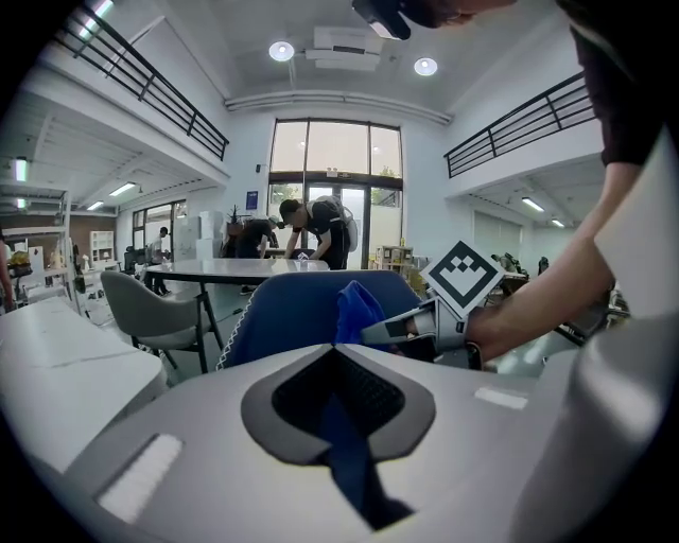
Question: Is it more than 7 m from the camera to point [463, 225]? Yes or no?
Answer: No.

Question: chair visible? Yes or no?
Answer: Yes.

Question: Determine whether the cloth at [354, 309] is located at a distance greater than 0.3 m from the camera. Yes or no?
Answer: No.

